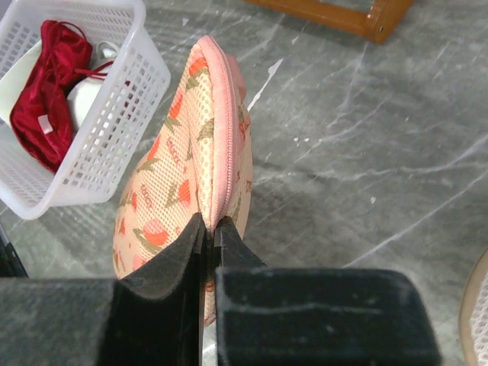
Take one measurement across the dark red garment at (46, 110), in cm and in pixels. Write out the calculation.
True size: about 20.3 cm
Edge pixels: (31, 155), (75, 31)
Size in the image = sqrt((75 - 31)^2 + (155 - 31)^2) = 132 px
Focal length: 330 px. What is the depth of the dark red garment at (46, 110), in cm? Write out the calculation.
Depth = focal length * true size / size in the image = 330 * 20.3 / 132 = 50.8 cm
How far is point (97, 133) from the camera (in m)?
0.351
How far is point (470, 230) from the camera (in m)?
0.237
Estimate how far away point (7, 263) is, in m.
0.505
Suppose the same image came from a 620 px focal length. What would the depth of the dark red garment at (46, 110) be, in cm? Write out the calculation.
Depth = focal length * true size / size in the image = 620 * 20.3 / 132 = 95.3 cm
